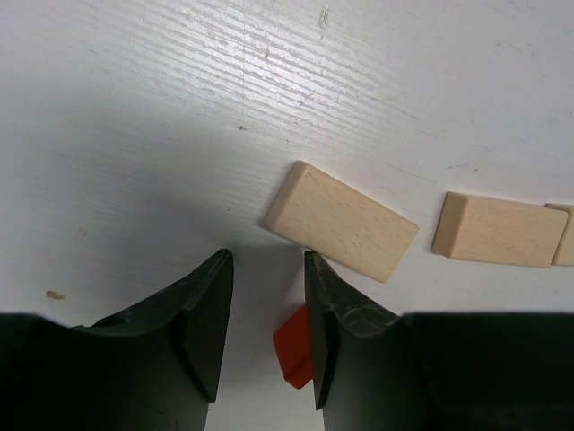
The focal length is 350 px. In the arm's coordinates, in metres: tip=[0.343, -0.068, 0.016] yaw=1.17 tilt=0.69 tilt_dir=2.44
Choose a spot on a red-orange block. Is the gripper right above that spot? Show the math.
Red-orange block: at (291, 343)
Spot straight below the gripper: (264, 253)
Gap right in the image: about 0.008 m
Gap up in the image: about -0.036 m
Image right, in the arm's axes = (cos(yaw), sin(yaw)) = (cos(1.17), sin(1.17)) = (0.390, 0.921)
Image up, in the arm's axes = (-sin(yaw), cos(yaw)) = (-0.921, 0.390)
Move = gap right * image right + gap up * image up = 0.008 * (0.390, 0.921) + (-0.036) * (-0.921, 0.390) = (0.036, -0.007) m
Target = tip + move = (0.343, -0.068) + (0.036, -0.007) = (0.379, -0.075) m
Length of the move = sqrt(0.036^2 + (-0.007)^2) = 0.037 m
Lined up (within 0.02 m)? 0.037 >= 0.02, so no
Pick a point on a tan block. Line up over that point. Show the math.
Tan block: at (565, 253)
Spot straight below the gripper: (264, 253)
Gap right in the image: about 0.147 m
Gap up in the image: about -0.006 m
Image right, in the arm's axes = (cos(yaw), sin(yaw)) = (cos(1.17), sin(1.17)) = (0.390, 0.921)
Image up, in the arm's axes = (-sin(yaw), cos(yaw)) = (-0.921, 0.390)
Move = gap right * image right + gap up * image up = 0.147 * (0.390, 0.921) + (-0.006) * (-0.921, 0.390) = (0.063, 0.133) m
Target = tip + move = (0.343, -0.068) + (0.063, 0.133) = (0.406, 0.065) m
Length of the move = sqrt(0.063^2 + 0.133^2) = 0.147 m
Lined up already (within 0.02 m)? 0.147 >= 0.02, so no
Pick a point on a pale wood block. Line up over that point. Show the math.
Pale wood block: at (316, 211)
Spot straight below the gripper: (264, 253)
Gap right in the image: about 0.018 m
Gap up in the image: about 0.021 m
Image right, in the arm's axes = (cos(yaw), sin(yaw)) = (cos(1.17), sin(1.17)) = (0.390, 0.921)
Image up, in the arm's axes = (-sin(yaw), cos(yaw)) = (-0.921, 0.390)
Move = gap right * image right + gap up * image up = 0.018 * (0.390, 0.921) + 0.021 * (-0.921, 0.390) = (-0.012, 0.025) m
Target = tip + move = (0.343, -0.068) + (-0.012, 0.025) = (0.331, -0.043) m
Length of the move = sqrt((-0.012)^2 + 0.025^2) = 0.028 m
Lined up already (within 0.02 m)? 0.028 >= 0.02, so no
